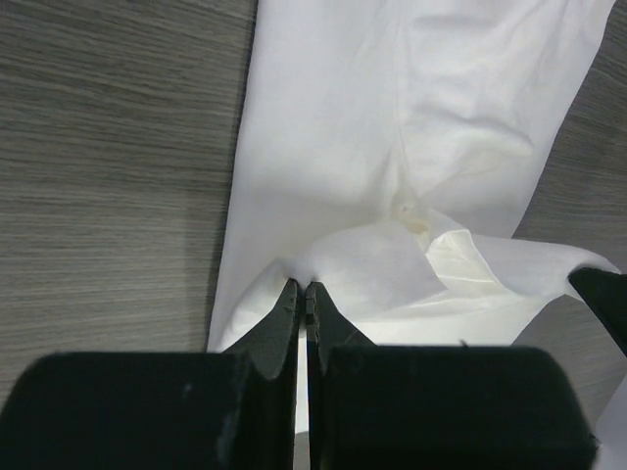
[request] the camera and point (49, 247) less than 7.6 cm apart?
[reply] No.
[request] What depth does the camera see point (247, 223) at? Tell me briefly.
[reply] Depth: 20.7 cm.
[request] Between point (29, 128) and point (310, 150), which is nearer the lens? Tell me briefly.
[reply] Point (29, 128) is nearer the lens.
